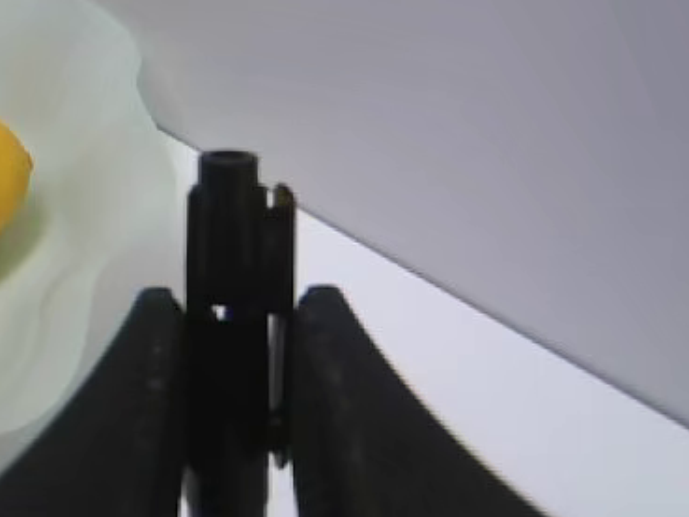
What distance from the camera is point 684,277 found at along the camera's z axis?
0.279 m

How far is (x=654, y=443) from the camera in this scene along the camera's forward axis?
32.4cm

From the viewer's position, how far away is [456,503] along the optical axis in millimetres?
76

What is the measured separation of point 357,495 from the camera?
77 mm

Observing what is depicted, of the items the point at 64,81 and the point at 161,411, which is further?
the point at 64,81

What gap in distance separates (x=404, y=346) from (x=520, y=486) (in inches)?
2.24

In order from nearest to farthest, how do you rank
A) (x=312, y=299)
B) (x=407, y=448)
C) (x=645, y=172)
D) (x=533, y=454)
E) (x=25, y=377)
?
(x=407, y=448), (x=312, y=299), (x=645, y=172), (x=25, y=377), (x=533, y=454)

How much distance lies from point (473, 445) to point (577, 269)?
67 mm

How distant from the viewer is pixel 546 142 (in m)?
0.262

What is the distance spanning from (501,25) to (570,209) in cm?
6.6

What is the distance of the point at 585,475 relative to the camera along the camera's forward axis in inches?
12.34

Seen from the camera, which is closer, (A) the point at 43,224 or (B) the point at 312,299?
(B) the point at 312,299

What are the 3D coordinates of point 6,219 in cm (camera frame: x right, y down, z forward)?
(-11.8, -1.3, 31.2)

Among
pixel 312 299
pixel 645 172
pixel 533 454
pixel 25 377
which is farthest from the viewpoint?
pixel 533 454

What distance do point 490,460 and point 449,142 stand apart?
0.105 metres

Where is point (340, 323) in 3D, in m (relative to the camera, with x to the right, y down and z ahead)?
(-0.001, 0.008, 0.108)

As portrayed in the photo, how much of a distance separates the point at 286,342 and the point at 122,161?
22.0 centimetres

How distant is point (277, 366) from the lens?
0.388 feet

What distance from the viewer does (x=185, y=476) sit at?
0.121 meters

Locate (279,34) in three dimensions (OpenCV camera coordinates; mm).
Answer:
(-20, -70, 281)

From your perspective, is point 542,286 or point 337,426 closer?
point 337,426

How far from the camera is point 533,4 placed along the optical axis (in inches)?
9.05
